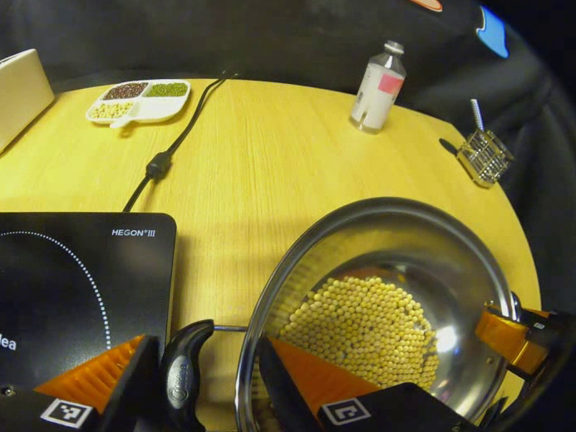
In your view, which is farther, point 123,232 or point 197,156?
point 197,156

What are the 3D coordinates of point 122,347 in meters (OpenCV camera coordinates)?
(-0.081, 0.079, 0.102)

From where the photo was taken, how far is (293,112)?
16.14 inches

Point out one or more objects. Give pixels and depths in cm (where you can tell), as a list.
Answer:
- black induction cooktop [38,296]: 11.2 cm
- table [255,171]: 30.0 cm
- bottle [379,88]: 35.2 cm
- wire basket [484,157]

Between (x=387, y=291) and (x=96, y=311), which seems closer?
(x=96, y=311)

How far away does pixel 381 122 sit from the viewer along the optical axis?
412 millimetres

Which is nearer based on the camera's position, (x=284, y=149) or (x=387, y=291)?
(x=387, y=291)

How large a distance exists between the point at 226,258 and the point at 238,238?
25 mm

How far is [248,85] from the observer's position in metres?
0.456

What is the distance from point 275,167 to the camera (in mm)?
311

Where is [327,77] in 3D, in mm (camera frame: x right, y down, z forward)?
(105, -325, 492)

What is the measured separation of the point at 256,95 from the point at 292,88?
9.6 cm

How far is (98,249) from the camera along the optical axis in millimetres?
147

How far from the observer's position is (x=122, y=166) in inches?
10.35

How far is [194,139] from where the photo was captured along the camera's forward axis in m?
0.316

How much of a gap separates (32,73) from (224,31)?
14.08 inches

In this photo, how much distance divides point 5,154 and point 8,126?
2.13 inches

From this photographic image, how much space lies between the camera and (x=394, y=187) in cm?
35.3
